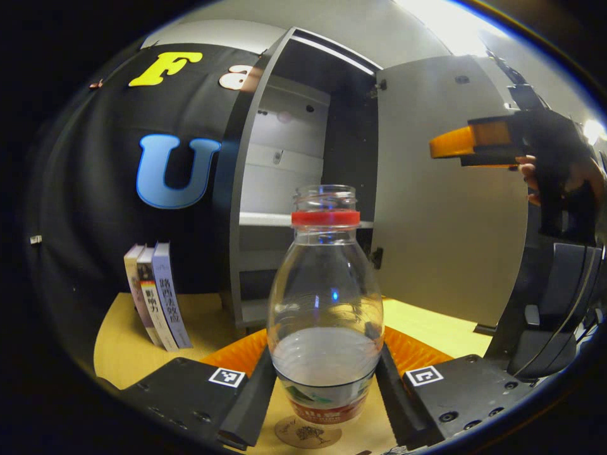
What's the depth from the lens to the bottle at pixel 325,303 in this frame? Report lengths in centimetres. 7.9
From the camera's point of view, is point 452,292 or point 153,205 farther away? point 153,205
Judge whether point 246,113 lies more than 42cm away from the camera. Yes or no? No.
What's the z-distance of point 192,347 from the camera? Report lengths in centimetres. 35.3
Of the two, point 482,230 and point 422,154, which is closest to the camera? point 482,230
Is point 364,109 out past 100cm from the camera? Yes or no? No.
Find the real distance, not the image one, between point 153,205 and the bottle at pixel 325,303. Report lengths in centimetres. 71.1
